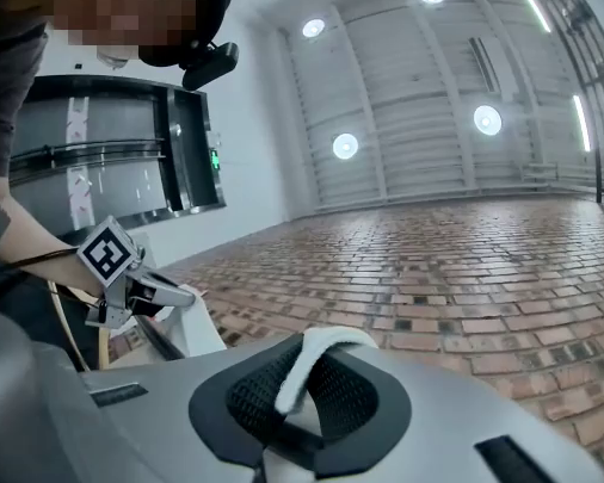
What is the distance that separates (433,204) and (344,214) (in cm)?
146.0

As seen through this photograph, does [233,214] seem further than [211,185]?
Yes

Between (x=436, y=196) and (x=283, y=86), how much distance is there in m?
4.398

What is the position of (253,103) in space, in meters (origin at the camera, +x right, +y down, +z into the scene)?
(-1.003, -2.810, 3.084)

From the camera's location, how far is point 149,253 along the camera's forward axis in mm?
1049

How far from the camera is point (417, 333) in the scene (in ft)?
1.183

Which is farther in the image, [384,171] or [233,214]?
[384,171]

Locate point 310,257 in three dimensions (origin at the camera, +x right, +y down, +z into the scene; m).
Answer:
(0.056, 0.098, 1.124)

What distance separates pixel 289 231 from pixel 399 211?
1.510m

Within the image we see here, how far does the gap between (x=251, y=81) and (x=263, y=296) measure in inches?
170.55

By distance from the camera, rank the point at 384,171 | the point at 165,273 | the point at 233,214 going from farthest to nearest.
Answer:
the point at 384,171, the point at 233,214, the point at 165,273

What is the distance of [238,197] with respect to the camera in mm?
2839

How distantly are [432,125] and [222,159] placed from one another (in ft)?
13.697

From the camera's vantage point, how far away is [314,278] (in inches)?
31.63

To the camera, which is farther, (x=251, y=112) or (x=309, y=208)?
(x=309, y=208)

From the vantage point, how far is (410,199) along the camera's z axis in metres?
3.291

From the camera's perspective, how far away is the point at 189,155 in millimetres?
2174

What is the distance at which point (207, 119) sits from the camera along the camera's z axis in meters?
2.250

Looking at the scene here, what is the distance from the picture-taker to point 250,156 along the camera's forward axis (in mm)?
3053

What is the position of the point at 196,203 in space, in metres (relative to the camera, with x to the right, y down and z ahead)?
(-1.460, -0.528, 2.272)

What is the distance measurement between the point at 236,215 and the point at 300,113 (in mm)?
3292

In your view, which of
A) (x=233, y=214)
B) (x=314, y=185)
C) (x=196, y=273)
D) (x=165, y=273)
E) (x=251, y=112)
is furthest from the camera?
(x=314, y=185)

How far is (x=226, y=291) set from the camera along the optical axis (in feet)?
2.773
